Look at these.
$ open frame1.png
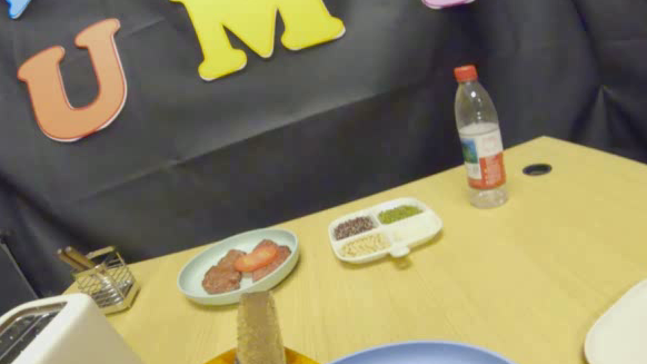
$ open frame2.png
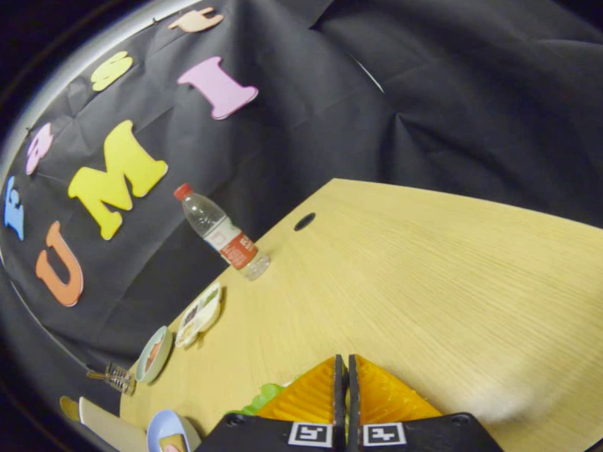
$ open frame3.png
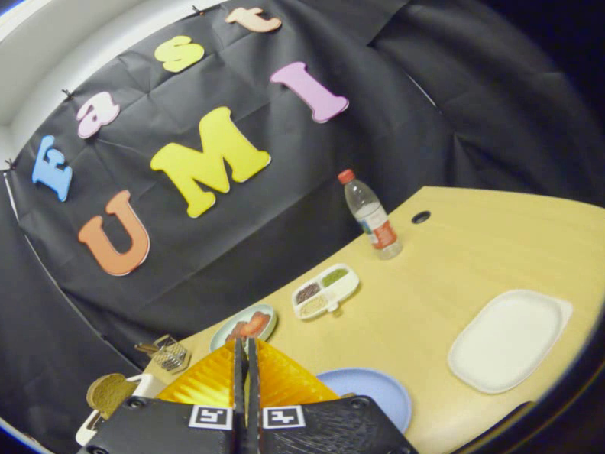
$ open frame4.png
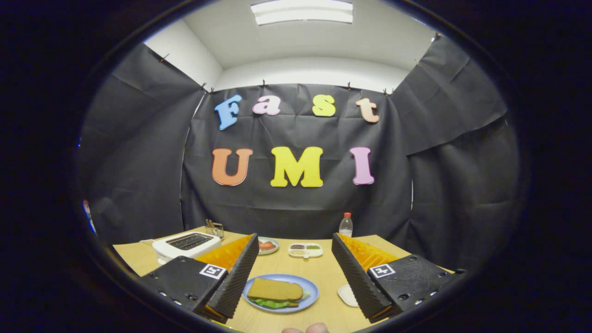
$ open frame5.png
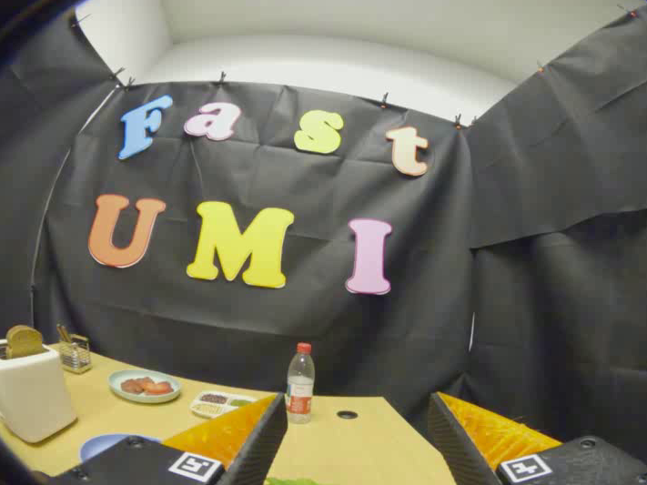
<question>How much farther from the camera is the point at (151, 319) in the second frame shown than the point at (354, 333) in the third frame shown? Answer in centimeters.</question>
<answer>36.6 cm</answer>
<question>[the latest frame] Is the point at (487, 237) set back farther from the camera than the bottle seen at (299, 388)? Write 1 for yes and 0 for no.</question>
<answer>1</answer>
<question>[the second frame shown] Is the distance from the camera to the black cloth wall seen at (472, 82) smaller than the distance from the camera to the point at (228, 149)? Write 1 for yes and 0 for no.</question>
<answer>1</answer>
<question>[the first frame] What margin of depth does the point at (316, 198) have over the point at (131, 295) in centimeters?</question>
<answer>31.2 cm</answer>
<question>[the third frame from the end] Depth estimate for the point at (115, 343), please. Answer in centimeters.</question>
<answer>71.8 cm</answer>
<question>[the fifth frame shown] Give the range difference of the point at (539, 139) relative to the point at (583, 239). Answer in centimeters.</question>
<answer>19.0 cm</answer>
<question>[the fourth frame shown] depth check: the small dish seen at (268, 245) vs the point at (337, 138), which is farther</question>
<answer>The point at (337, 138)</answer>
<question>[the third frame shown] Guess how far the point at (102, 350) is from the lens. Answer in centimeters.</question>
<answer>64.9 cm</answer>
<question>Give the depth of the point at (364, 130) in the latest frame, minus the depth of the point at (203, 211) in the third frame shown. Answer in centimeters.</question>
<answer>40.4 cm</answer>
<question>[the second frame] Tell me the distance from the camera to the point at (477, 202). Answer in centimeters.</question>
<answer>20.3 cm</answer>
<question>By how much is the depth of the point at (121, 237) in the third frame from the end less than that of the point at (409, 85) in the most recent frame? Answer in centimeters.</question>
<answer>61.7 cm</answer>
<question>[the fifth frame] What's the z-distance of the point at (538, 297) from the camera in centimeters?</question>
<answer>69.2 cm</answer>
